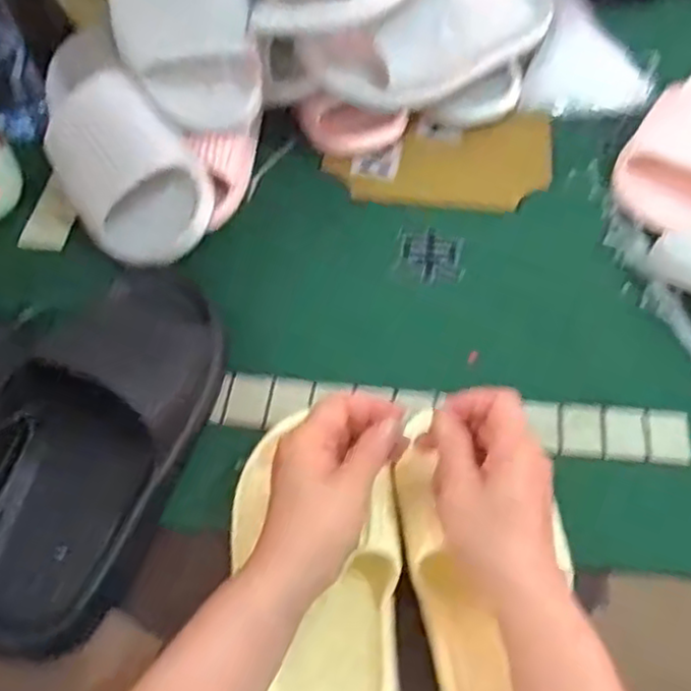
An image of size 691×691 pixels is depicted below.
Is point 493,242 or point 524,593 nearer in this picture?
point 524,593

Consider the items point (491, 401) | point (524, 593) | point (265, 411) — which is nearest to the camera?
point (524, 593)

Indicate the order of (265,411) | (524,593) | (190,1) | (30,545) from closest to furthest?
(524,593)
(30,545)
(265,411)
(190,1)

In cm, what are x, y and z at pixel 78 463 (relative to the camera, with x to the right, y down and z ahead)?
(-17.5, 7.9, 48.0)

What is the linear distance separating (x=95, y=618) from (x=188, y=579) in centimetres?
6.3

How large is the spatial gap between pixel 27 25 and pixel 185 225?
0.919 feet

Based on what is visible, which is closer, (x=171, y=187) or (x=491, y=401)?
(x=491, y=401)

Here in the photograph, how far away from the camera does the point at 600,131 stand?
69.3 centimetres

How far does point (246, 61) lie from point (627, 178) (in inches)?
13.26

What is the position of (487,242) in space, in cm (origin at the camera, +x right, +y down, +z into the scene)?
(12.6, -8.8, 61.7)

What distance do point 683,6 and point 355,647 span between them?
2.536ft

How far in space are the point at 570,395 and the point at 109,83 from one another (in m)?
0.44

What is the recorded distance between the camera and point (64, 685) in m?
0.43

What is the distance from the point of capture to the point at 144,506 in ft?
1.53

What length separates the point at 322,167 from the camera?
0.67 meters

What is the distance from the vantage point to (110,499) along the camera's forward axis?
0.47 metres

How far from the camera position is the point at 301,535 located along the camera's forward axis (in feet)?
1.23

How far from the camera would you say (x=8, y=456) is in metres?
0.47

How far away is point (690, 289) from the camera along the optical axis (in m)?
0.55

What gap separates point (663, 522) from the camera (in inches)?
20.03

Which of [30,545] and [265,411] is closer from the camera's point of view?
[30,545]

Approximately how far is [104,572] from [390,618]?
0.18 metres

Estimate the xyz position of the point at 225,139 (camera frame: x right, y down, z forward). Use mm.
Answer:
(-102, -177, 639)
